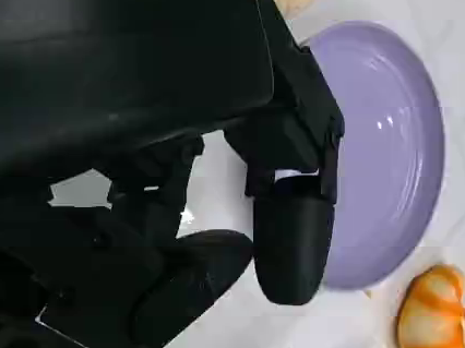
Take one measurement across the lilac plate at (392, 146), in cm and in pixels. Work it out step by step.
Physical size ≈ 19.1 cm
Edges: (371, 22), (388, 274)
Size in pixels = √((388 - 371)² + (274 - 22)²) = 253 px
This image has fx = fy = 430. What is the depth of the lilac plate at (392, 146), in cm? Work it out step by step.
Distance from the camera = focal length × physical size / size in pixels = 430 × 19.1 / 253 = 32.5 cm
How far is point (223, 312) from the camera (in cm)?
28.8
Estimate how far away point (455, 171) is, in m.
0.425
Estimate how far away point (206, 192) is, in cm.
27.0
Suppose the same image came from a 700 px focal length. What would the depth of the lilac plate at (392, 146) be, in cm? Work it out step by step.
Distance from the camera = focal length × physical size / size in pixels = 700 × 19.1 / 253 = 52.8 cm
